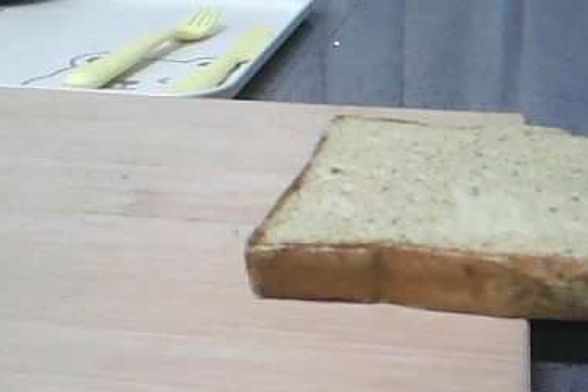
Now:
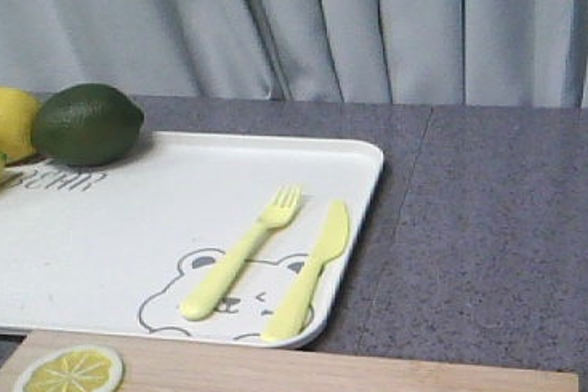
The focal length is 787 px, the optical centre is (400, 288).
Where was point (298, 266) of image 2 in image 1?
[209, 63]
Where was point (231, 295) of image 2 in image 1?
[129, 78]
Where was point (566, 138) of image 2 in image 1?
[509, 6]
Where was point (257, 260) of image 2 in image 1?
[163, 59]
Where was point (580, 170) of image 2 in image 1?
[524, 22]
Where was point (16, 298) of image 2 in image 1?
out of view
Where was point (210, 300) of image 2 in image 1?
[101, 74]
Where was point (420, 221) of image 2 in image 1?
[351, 45]
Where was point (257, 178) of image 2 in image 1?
[172, 15]
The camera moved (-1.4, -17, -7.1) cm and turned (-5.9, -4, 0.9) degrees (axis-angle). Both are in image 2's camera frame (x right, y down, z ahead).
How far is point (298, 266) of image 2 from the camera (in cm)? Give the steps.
In image 1: (209, 63)
Lens distortion: small
Corrected for the turn = (209, 63) rotated by (5.9, 4, -0.9) degrees = (256, -21)
Shift in y = -21 - 266 = -287 px
Pixels from centre = -21 - 288 = -309 px
Depth = (focal length * move down - pixels from centre * move ahead) / shift = (787 * (-17) - (-309) * (-7.1)) / (-287) = (-13379 - 2193.9) / (-287) = -15572.9 / (-287) = 54.3 cm
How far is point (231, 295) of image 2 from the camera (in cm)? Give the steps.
In image 1: (129, 78)
Lens distortion: small
Corrected for the turn = (129, 78) rotated by (5.9, 4, -0.9) degrees = (177, -2)
Shift in y = -2 - 295 = -297 px
Pixels from centre = -2 - 288 = -290 px
Depth = (focal length * move down - pixels from centre * move ahead) / shift = (787 * (-17) - (-290) * (-7.1)) / (-297) = (-13379 - 2059) / (-297) = -15438 / (-297) = 52.0 cm
